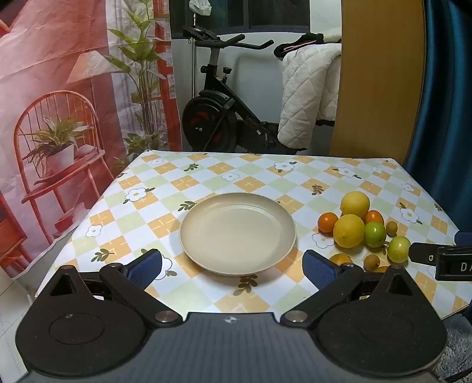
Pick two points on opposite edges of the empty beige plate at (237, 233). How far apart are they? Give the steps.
True size ~ 19.5 cm
Edge pixels: (179, 234), (296, 234)
Apparent size = 296 - 179 = 117 px
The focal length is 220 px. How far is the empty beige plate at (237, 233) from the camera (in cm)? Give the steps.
Depth = focal length * true size / apparent size = 220 * 19.5 / 117 = 36.7 cm
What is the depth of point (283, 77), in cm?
92.0
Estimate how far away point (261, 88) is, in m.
1.401
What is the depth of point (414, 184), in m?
0.497
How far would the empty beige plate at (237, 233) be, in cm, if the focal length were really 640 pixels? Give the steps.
Depth = focal length * true size / apparent size = 640 * 19.5 / 117 = 106.7 cm
